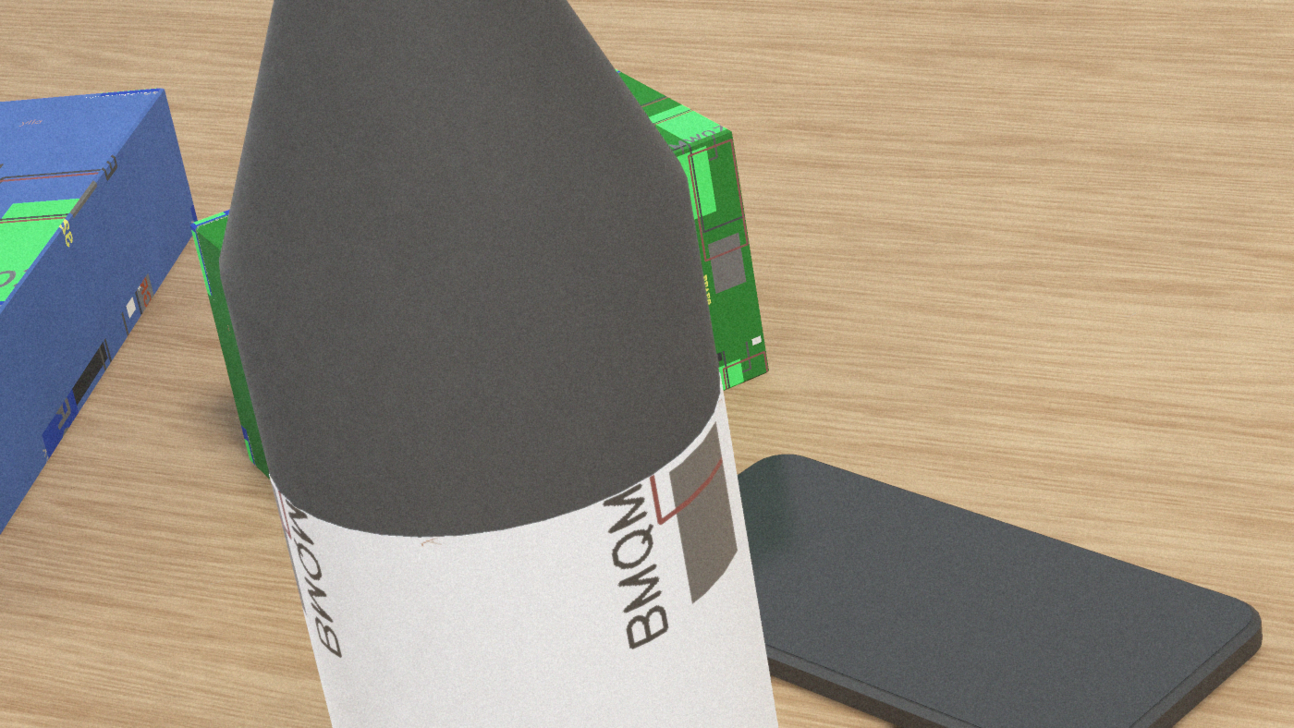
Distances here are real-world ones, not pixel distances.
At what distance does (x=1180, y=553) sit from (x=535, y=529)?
278mm

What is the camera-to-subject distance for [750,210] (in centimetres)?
89.4

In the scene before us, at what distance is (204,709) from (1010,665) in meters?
0.192

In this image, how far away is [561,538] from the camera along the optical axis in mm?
455

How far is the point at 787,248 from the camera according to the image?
86.7 centimetres

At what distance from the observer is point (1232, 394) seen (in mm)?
752

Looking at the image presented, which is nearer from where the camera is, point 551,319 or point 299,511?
point 551,319

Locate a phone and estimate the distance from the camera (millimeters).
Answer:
(971, 612), 668 millimeters

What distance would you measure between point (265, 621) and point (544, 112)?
0.316 m

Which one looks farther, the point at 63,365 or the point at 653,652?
the point at 63,365

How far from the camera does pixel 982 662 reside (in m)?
0.650

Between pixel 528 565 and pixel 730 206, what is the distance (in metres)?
0.330

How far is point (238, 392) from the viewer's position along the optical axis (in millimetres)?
787

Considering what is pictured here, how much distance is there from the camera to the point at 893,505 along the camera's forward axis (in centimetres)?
71.4

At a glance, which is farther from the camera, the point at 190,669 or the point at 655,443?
the point at 190,669

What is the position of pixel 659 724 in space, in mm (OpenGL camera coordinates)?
(2, -59, -477)

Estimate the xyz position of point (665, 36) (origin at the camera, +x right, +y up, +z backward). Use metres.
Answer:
(0.006, 0.115, -1.031)

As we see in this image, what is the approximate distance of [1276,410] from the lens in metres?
0.741
